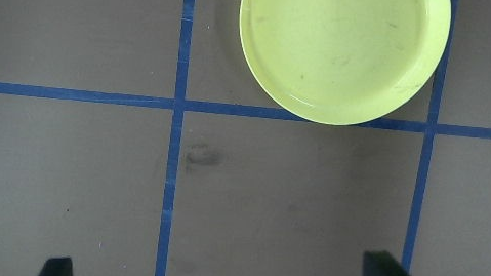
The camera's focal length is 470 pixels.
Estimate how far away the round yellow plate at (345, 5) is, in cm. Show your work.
Actual span ≈ 18.4 cm
Edge pixels: (240, 15), (449, 15)
Span in the image = 449 - 240 = 209 px
Distance from the camera = focal length × actual span / span in the image = 470 × 18.4 / 209 = 41.4 cm
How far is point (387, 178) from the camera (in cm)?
44.9
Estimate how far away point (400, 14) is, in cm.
42.3
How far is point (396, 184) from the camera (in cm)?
45.1
